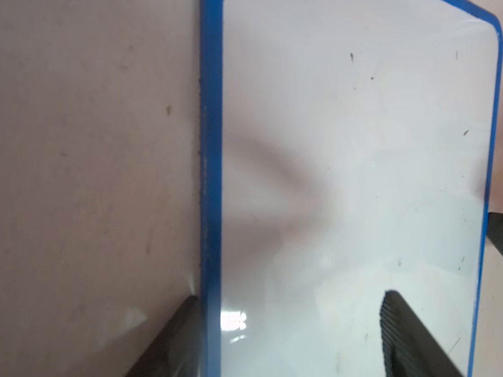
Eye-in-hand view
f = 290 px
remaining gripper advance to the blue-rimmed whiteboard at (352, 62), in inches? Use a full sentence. Only counting the approach direction, the blue-rimmed whiteboard at (352, 62) is forward of the fingertip plane by 2.6 inches.
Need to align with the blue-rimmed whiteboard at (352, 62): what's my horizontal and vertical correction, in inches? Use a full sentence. For the TCP to aim directly at the blue-rimmed whiteboard at (352, 62), the required in-plane correction is 1.2 inches to the right and 2.5 inches up.
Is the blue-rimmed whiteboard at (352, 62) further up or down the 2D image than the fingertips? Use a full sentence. The blue-rimmed whiteboard at (352, 62) is further up in the 2D image.
